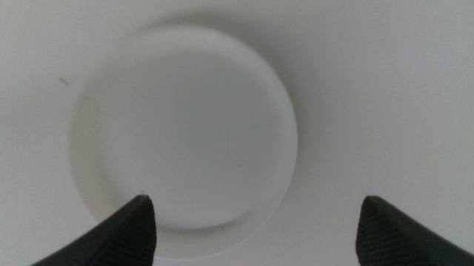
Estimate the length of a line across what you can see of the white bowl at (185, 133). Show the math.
Actual size ≈ 18.7 cm
Edges: (89, 82), (281, 200)
Size in the image = √((281 − 89)² + (200 − 82)²) = 225 px
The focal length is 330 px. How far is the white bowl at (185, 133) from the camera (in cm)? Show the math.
Depth = focal length × actual size / size in the image = 330 × 18.7 / 225 = 27.4 cm
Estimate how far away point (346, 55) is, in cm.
27.2
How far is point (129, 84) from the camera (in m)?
0.280
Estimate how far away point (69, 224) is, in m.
0.288
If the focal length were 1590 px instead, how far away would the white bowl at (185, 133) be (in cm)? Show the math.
Depth = focal length × actual size / size in the image = 1590 × 18.7 / 225 = 132.1 cm
